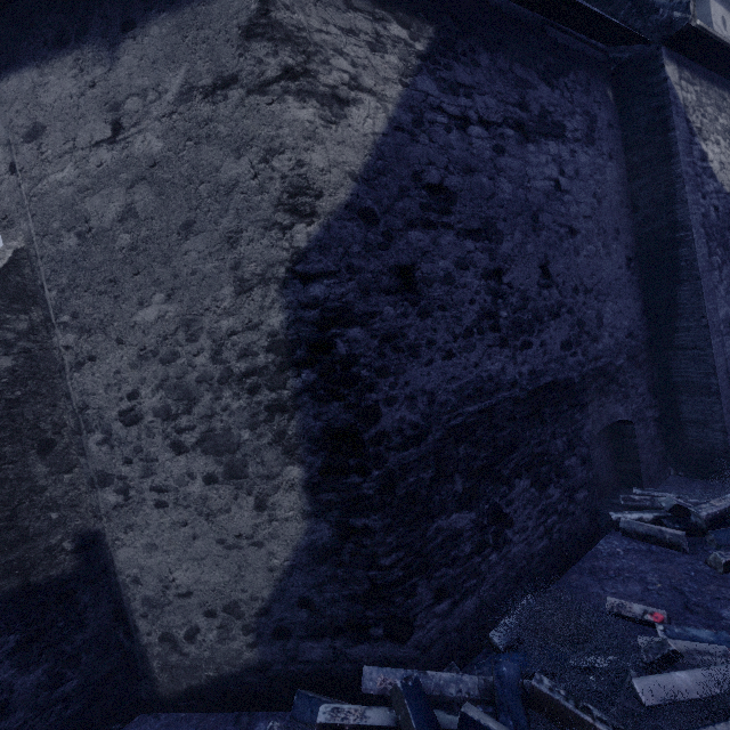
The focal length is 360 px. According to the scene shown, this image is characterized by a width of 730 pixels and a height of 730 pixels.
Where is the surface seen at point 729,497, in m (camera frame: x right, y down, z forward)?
(4.88, 1.78, 4.89)

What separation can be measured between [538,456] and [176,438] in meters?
4.10

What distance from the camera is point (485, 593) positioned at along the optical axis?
3.87 m

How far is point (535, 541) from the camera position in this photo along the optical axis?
436 cm

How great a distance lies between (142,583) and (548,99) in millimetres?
7756

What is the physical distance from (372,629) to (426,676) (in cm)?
57

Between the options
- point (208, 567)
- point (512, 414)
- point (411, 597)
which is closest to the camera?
point (411, 597)

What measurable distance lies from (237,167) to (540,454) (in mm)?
4528

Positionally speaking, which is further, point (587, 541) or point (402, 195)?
point (587, 541)

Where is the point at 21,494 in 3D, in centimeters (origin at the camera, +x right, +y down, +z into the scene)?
(-326, 123, 346)

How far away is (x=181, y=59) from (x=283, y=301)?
233 cm

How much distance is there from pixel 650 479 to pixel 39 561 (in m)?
8.28

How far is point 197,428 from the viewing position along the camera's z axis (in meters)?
3.52

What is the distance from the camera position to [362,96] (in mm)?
3490

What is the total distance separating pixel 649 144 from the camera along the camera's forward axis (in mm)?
5836

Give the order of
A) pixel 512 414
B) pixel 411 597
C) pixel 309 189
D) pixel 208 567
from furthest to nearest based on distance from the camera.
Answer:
pixel 512 414, pixel 208 567, pixel 411 597, pixel 309 189

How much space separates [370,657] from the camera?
338 cm

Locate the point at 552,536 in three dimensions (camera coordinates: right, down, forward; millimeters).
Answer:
(2337, 2138, 4547)

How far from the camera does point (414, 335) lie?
3607 mm

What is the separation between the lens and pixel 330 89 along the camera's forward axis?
3.32 meters

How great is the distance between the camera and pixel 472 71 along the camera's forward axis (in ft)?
14.1

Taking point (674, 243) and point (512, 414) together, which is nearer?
point (512, 414)
